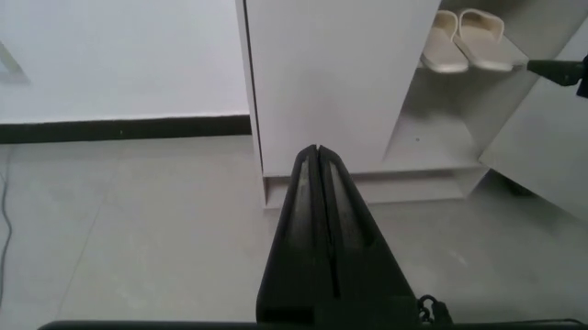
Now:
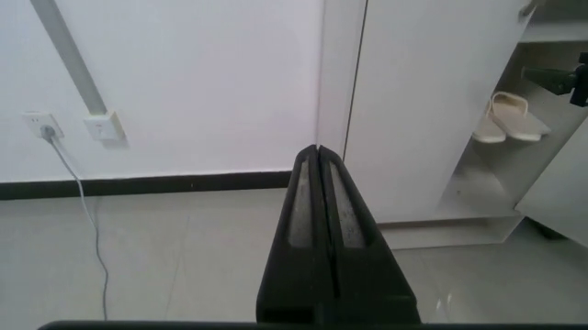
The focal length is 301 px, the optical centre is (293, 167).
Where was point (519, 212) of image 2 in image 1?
[483, 163]
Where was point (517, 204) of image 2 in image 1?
[482, 154]
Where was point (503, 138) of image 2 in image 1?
[464, 68]
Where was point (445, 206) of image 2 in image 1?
[397, 156]
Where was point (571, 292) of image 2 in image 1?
[536, 254]
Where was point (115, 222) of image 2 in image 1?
[27, 173]
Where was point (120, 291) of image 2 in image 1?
[23, 249]
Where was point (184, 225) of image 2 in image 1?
[105, 177]
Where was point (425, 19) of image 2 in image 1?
out of view
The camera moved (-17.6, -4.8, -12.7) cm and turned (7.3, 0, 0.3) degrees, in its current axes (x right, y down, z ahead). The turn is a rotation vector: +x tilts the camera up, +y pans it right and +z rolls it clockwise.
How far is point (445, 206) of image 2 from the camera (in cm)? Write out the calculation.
Match in image 1: (397, 156)
Lens distortion: small
Without the rotation = (397, 156) rotated by (-7.3, 0, -0.3) degrees = (397, 194)
Parallax in x = 397 − 445 = -48 px
Pixels from centre = 397 − 293 = 104 px
Depth = (focal length × move right − pixels from centre × move ahead) ÷ parallax = (301 × (-17.6) − 104 × (-12.7)) ÷ (-48) = (-5297.6 − (-1320.8)) ÷ (-48) = -3976.8 ÷ (-48) = 82.9 cm
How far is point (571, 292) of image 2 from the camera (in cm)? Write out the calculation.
Match in image 1: (536, 254)
Lens distortion: too large to triangulate
Depth by eye ≈ 83.6 cm
